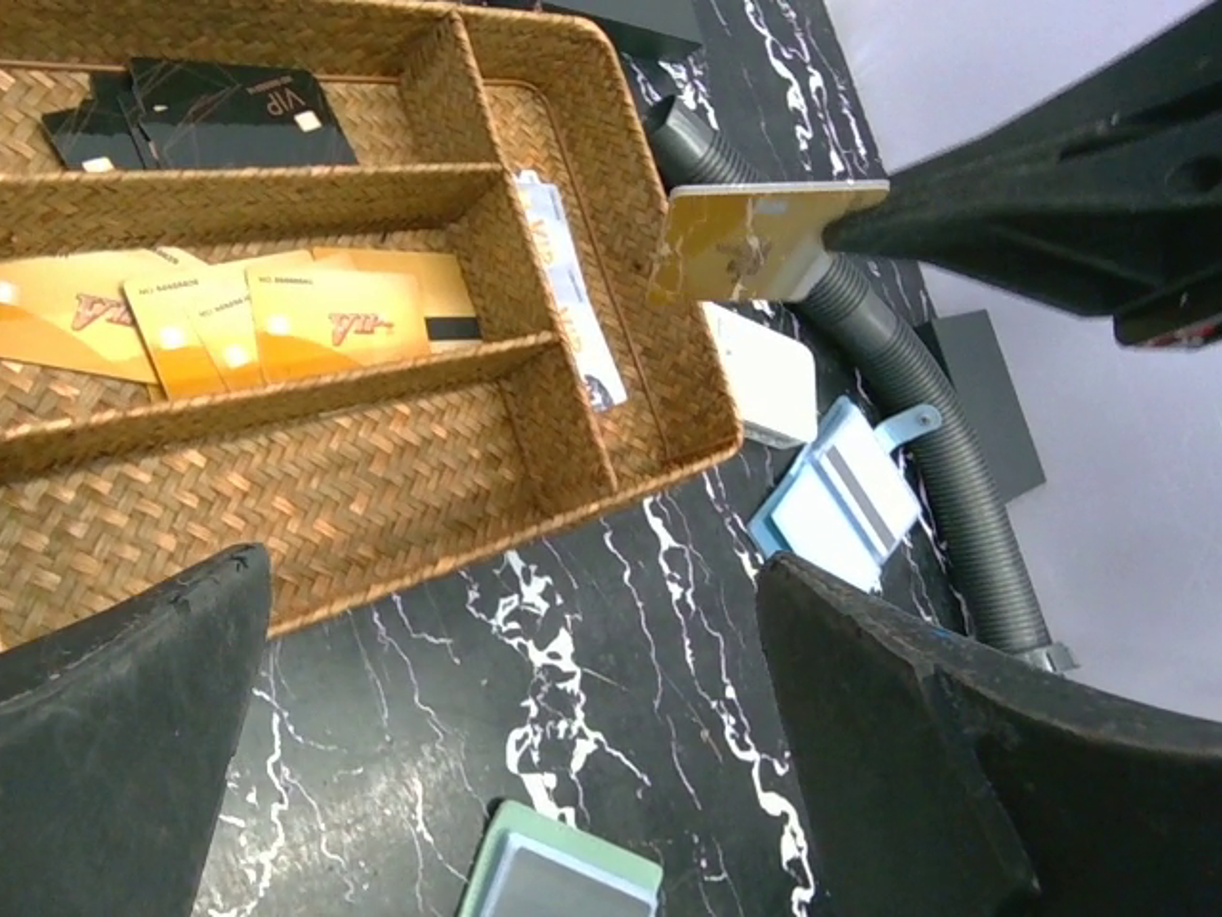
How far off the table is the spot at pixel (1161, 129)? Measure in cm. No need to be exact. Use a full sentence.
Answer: The spot at pixel (1161, 129) is 30 cm above the table.
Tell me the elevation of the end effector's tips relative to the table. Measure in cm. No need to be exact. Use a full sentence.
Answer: The tool tip's height over the table is 22 cm.
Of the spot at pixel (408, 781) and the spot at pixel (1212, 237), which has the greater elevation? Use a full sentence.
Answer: The one that's higher is the spot at pixel (1212, 237).
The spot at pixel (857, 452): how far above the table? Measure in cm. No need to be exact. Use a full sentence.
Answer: Relative to the table, the height of the spot at pixel (857, 452) is 2 cm.
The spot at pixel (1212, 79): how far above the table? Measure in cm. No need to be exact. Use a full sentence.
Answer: Relative to the table, the height of the spot at pixel (1212, 79) is 31 cm.
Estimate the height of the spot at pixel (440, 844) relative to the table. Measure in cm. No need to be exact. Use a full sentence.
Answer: The spot at pixel (440, 844) is 0 cm above the table.
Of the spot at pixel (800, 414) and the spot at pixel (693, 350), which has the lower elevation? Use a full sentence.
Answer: The one that's lower is the spot at pixel (800, 414).
